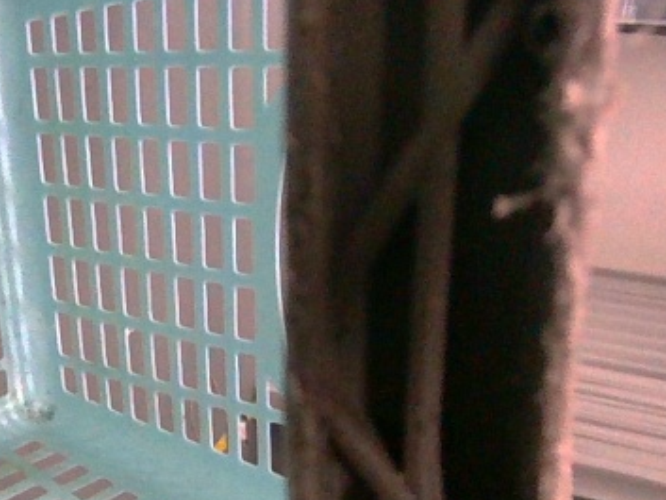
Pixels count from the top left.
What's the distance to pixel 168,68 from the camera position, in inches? Its depth is about 10.8 in.
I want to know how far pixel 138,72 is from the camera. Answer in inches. I'd estimate 11.1 in.
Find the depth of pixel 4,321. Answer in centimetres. 33.3 cm or so.
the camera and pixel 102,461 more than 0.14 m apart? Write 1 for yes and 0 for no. 1
